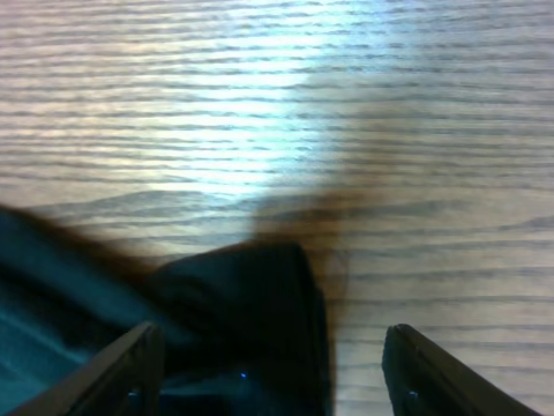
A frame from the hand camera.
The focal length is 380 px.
Operator: How far sideways must you move the gripper to be aligned with the dark cloth at x=17, y=310?
a) left 4.3 in
b) right 4.3 in
Robot: a
Operator: How far must I push the gripper forward so the fingertips line up with the dark cloth at x=17, y=310?
a) 2.1 in
b) 3.1 in
Robot: a
